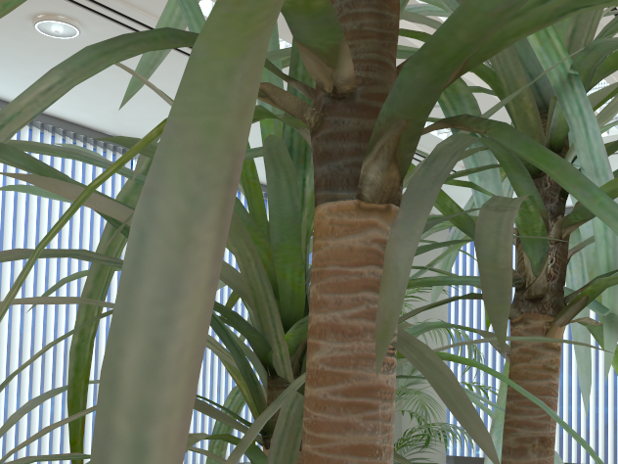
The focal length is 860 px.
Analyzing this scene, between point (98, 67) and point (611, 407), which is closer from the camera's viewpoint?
point (98, 67)

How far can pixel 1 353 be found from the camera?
529 centimetres

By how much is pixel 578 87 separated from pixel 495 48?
17 cm

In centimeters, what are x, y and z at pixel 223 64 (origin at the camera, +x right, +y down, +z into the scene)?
(-2, -5, 27)

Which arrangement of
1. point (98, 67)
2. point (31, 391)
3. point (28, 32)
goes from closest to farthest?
1. point (98, 67)
2. point (28, 32)
3. point (31, 391)

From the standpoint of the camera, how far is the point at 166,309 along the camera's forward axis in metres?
0.20

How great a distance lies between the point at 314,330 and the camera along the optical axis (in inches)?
17.4

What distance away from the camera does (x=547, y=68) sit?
60 centimetres

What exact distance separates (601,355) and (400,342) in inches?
290

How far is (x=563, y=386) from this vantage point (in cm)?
748

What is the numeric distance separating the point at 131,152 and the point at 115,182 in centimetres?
586

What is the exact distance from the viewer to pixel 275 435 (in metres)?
0.44

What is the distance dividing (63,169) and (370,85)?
567 cm

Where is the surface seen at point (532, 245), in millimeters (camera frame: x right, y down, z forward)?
(153, 9, 587)

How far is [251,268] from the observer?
56 cm

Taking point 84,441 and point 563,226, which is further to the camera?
point 84,441

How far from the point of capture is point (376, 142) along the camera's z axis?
422mm

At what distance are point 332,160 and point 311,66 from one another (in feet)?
0.15

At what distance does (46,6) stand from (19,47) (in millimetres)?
567

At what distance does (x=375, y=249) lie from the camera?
1.43ft

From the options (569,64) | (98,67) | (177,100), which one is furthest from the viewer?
(569,64)

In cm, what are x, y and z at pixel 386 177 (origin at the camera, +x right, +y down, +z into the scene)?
(4, -3, 43)

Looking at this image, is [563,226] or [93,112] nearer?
[563,226]
